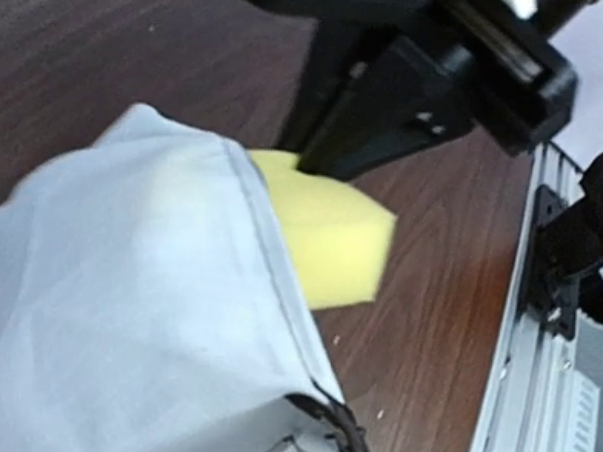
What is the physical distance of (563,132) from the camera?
2.040ft

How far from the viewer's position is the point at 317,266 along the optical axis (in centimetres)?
15.2

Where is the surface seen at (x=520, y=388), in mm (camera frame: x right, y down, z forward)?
(171, 130, 370)

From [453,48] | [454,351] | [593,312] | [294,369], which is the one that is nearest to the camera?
[294,369]

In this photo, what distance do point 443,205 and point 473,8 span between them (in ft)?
1.083

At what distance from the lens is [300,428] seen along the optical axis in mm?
115

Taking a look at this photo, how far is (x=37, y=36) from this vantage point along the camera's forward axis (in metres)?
0.351

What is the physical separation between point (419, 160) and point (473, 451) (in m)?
0.268

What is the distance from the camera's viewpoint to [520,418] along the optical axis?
1.158 feet

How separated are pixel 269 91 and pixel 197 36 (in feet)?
0.276

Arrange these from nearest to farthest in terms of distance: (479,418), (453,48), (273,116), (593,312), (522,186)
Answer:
(453,48)
(479,418)
(273,116)
(593,312)
(522,186)

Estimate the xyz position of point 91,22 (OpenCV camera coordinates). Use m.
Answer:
(-0.176, -0.166, 0.383)

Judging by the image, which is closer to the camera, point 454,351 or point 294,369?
point 294,369

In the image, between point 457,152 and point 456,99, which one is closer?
point 456,99

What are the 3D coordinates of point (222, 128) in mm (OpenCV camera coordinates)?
(-60, -73, 384)

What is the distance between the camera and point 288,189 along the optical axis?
158 mm

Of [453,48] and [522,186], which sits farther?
[522,186]

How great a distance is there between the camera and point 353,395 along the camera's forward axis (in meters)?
0.308

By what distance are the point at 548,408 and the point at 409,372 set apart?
0.449 ft

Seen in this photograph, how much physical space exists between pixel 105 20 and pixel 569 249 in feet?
1.523

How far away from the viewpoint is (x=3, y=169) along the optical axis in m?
0.284

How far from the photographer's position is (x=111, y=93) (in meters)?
0.355

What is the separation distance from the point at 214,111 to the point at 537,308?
32.2cm
